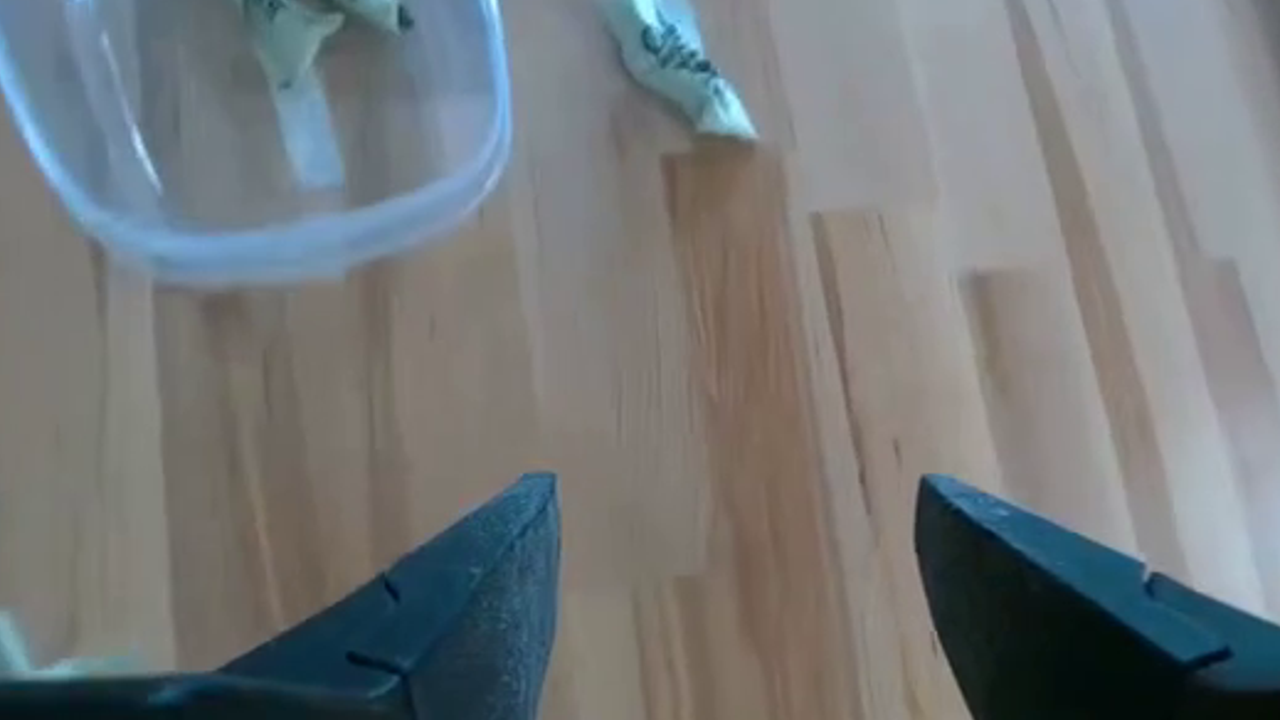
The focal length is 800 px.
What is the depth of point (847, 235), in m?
0.243
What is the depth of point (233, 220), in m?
0.199
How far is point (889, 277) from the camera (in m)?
0.244
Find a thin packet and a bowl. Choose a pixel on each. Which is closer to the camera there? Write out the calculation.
Thin packet: pixel (647, 8), depth ≈ 23.4 cm
Bowl: pixel (235, 181), depth ≈ 20.1 cm
Depths: 20.1 < 23.4
Closer to the camera: bowl
